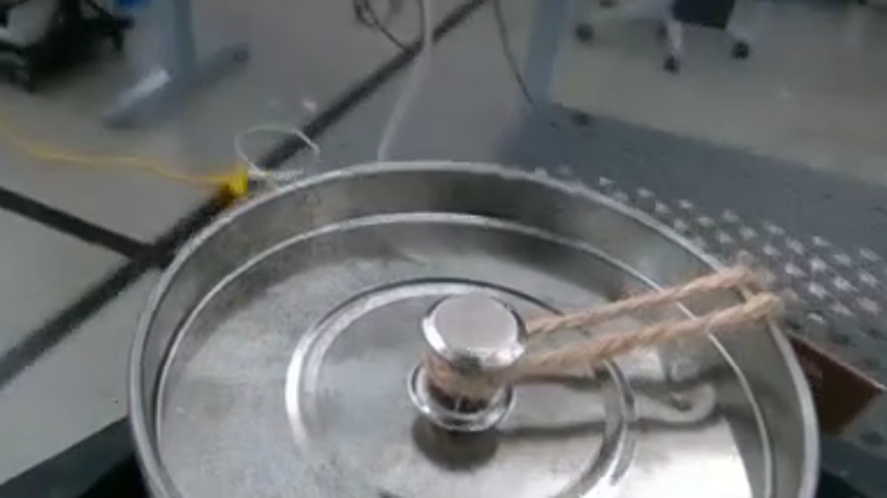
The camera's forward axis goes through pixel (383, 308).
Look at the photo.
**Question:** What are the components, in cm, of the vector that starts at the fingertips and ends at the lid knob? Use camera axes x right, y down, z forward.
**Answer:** 0.0, -1.7, -2.4

